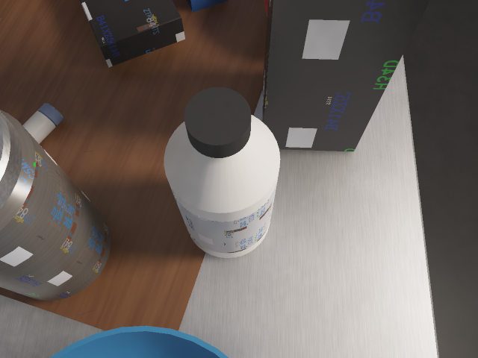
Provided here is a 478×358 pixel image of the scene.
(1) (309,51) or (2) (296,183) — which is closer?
(1) (309,51)

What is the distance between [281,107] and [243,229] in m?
0.088

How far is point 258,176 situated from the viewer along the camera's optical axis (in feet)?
0.747

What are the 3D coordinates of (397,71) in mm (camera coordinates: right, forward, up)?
(134, 386, 91)

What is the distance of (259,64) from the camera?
38.9 cm

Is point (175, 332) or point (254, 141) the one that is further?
point (175, 332)

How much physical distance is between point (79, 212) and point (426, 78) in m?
1.401

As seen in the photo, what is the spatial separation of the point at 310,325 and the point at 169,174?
0.490ft

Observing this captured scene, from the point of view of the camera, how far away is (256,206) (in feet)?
0.788

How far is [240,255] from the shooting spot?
32.3cm

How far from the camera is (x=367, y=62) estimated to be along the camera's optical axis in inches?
9.98

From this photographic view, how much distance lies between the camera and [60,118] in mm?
360

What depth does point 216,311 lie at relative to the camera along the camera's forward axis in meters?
0.311

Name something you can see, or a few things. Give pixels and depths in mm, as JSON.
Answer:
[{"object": "bottle", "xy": [223, 173], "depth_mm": 218}]

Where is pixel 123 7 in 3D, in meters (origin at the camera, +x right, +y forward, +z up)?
(-0.096, 0.380, 0.143)

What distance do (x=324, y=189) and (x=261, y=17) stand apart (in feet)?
0.565

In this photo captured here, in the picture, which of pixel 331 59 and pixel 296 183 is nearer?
pixel 331 59

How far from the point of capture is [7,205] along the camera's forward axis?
196 mm
